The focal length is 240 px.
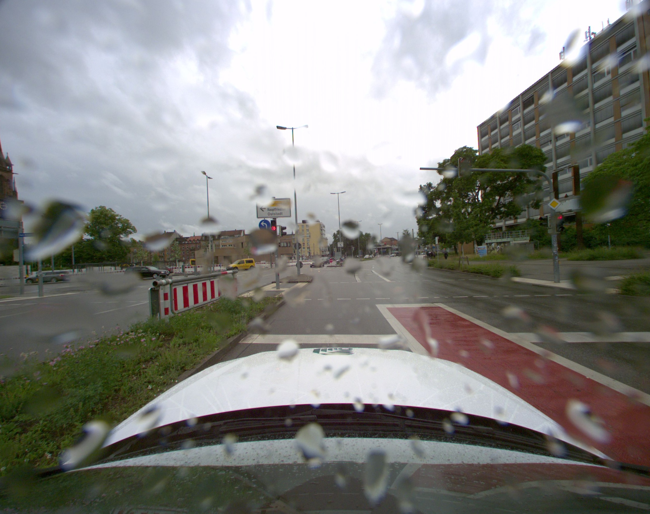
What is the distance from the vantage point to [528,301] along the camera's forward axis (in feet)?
24.6

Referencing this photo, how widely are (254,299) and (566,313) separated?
8.33m

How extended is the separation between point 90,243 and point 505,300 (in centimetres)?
9769

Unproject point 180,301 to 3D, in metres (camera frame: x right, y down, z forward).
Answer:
(-3.40, 1.02, 5.53)

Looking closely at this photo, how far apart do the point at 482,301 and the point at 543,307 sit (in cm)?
147

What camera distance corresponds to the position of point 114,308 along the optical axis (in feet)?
27.0

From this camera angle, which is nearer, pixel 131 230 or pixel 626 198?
pixel 626 198

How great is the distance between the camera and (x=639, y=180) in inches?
416

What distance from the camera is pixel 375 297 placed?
9095 millimetres

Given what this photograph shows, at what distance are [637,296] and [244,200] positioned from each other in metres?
14.8

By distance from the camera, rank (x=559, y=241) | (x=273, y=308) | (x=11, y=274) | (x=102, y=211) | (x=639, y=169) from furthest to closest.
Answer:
1. (x=102, y=211)
2. (x=11, y=274)
3. (x=559, y=241)
4. (x=639, y=169)
5. (x=273, y=308)

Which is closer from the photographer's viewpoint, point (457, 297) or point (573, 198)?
point (457, 297)

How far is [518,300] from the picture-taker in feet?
25.3

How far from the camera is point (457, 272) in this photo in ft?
63.8

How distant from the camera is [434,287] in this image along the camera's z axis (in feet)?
36.8

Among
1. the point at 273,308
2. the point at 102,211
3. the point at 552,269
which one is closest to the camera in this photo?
the point at 273,308

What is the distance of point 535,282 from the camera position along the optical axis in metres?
11.9

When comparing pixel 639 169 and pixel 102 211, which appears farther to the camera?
pixel 102 211

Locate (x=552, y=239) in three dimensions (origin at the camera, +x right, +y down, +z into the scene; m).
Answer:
(32.41, -2.25, 35.40)

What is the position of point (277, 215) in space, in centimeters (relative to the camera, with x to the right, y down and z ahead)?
(-261, -199, 1216)

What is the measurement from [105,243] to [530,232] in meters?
105

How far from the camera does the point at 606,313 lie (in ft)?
19.1

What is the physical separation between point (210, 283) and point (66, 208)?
9705 centimetres
